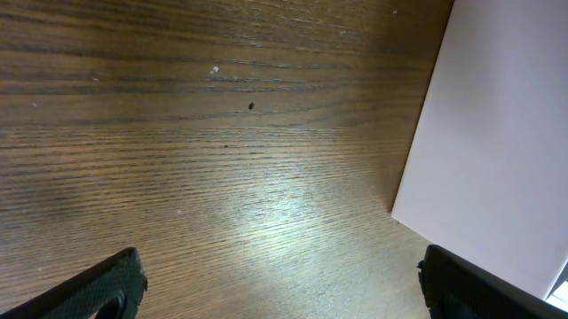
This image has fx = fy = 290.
Prompt: Based on this photo, what's the distance between the surface at (284, 17) and the surface at (529, 188)?
Response: Approx. 14.3 cm

Prompt: nearer the camera? the surface at (97, 73) or the surface at (169, 176)
Response: The surface at (97, 73)

Prompt: Give the depth of the surface at (284, 17) relative to the camera.
Response: Approx. 11.6 cm

Prompt: Check the photo: how much farther is the surface at (178, 257) than the surface at (169, 35)?
Response: Approx. 3.4 cm

Prompt: Who's closer to the camera, the surface at (157, 91) or the surface at (529, 188)?
Response: The surface at (157, 91)

